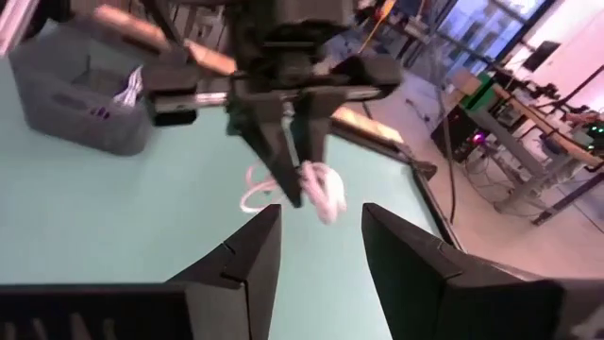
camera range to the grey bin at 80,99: 308 mm
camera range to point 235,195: 398 mm
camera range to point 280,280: 334 mm
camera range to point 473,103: 3576 mm
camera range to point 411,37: 3793 mm
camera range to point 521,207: 2958 mm
